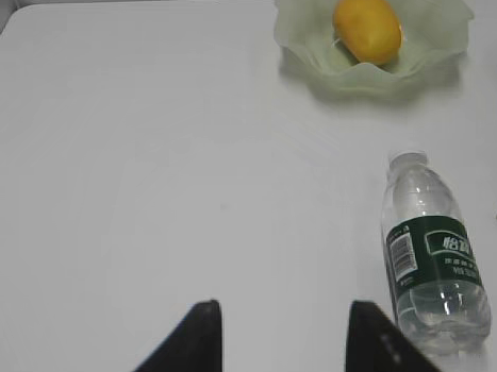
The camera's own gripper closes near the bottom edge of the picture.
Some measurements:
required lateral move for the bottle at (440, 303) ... right
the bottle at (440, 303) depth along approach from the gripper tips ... 196 mm
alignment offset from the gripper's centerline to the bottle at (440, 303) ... 105 mm right and 110 mm down
